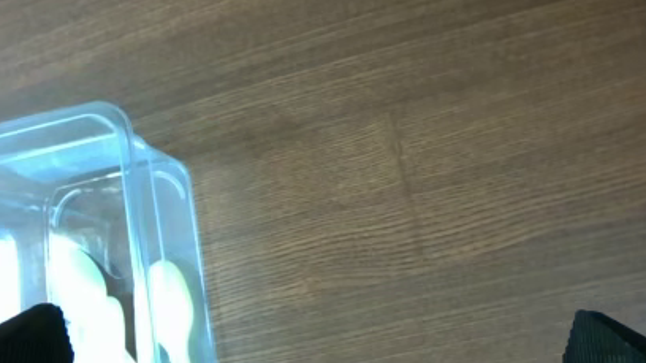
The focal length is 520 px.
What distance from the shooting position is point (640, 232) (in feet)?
0.99

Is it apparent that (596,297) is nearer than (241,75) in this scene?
Yes

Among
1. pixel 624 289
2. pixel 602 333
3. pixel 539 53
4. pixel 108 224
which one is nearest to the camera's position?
pixel 602 333

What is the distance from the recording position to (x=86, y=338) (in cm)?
34.2

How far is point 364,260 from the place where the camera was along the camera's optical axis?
0.33m

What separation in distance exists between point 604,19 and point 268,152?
0.23 metres

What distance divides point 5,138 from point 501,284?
11.39 inches

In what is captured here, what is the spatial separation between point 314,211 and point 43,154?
0.18 meters

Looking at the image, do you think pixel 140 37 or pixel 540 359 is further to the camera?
pixel 140 37

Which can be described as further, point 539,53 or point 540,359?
point 539,53

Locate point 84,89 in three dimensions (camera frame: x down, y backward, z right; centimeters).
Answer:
(-6.8, -37.3, -17.7)

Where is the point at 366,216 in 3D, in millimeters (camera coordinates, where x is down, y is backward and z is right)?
(21, -328, 27)

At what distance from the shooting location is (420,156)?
328 millimetres

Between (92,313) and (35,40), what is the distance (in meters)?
0.21

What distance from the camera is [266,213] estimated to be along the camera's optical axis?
0.34 meters

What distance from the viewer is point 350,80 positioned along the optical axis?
34.2 centimetres

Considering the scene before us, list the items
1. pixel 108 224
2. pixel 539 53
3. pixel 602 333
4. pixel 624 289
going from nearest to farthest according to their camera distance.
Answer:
1. pixel 602 333
2. pixel 624 289
3. pixel 539 53
4. pixel 108 224

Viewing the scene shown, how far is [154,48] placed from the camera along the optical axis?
36.9cm

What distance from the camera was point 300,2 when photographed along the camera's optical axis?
35.6cm

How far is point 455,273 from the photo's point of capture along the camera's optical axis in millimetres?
315

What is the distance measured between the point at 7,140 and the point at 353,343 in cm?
22.7

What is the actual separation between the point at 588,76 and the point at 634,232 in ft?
0.32

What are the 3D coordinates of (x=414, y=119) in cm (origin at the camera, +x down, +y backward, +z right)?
(-4.0, -33.2, 5.9)
